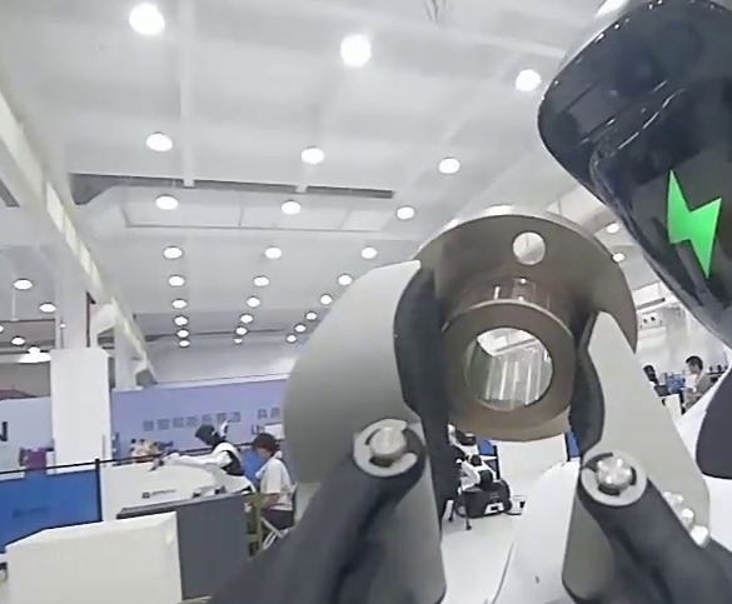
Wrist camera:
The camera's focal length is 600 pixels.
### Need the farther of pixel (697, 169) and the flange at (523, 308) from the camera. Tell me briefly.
Pixel (697, 169), by depth.

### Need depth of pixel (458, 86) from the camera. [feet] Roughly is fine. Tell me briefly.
It's 20 ft away.

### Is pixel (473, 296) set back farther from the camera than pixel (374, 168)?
No.

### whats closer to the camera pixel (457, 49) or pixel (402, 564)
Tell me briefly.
Pixel (402, 564) is closer.

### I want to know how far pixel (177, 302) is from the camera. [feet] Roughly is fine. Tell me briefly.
I'd estimate 27 ft.

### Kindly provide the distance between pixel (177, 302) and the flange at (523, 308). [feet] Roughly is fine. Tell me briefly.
approx 28 ft

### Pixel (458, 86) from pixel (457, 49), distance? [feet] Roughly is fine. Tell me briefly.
Around 2 ft, point to point.

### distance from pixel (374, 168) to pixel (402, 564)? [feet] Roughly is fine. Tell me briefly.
25 ft or so.

